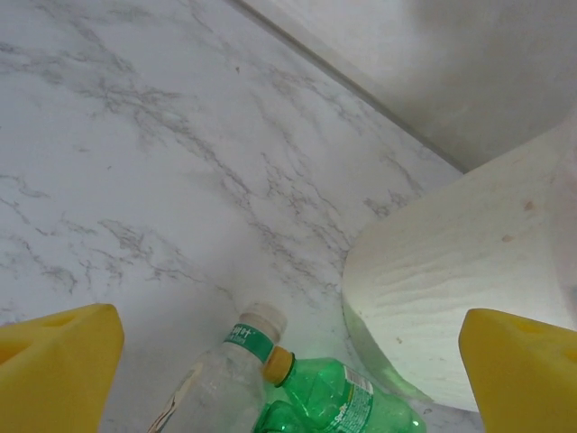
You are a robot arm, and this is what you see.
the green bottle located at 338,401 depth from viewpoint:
0.292 m.
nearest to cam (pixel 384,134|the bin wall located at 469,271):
The bin wall located at 469,271.
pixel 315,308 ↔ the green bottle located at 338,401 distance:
0.101 m.
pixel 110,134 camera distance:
0.321 m.
